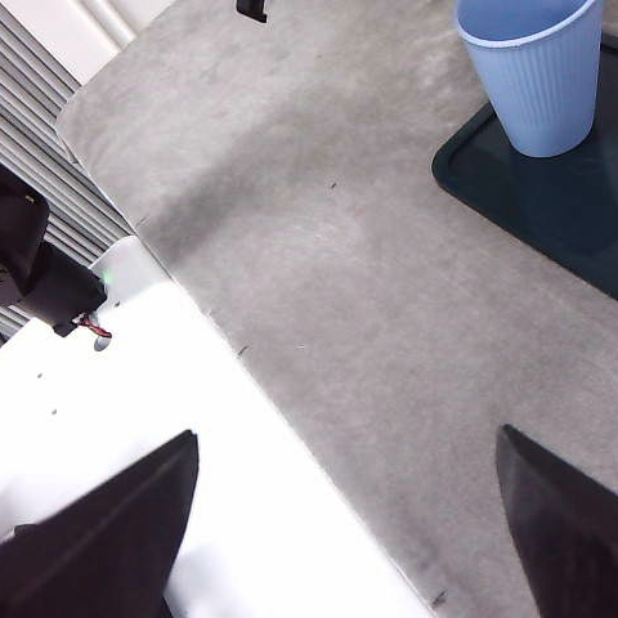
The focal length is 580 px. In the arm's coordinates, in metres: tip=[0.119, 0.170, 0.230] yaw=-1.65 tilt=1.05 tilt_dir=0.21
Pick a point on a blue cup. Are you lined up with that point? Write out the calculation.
Blue cup: at (533, 48)
Spot straight below the gripper: (544, 601)
Offset right in the image ≈ 0.063 m
Offset up in the image ≈ 0.248 m
Image right, in the arm's axes = (cos(yaw), sin(yaw)) = (cos(-1.65), sin(-1.65)) = (-0.079, -0.997)
Image up, in the arm's axes = (-sin(yaw), cos(yaw)) = (0.997, -0.079)
Move = offset right × image right + offset up × image up = 0.063 × (-0.079, -0.997) + 0.248 × (0.997, -0.079) = (0.242, -0.082) m
Goal = tip + move = (0.119, 0.170) + (0.242, -0.082) = (0.361, 0.088) m
Length of the move = √(0.242² + (-0.082)²) = 0.256 m
Lined up (within 0.02 m)? 0.256 ≥ 0.02, so no
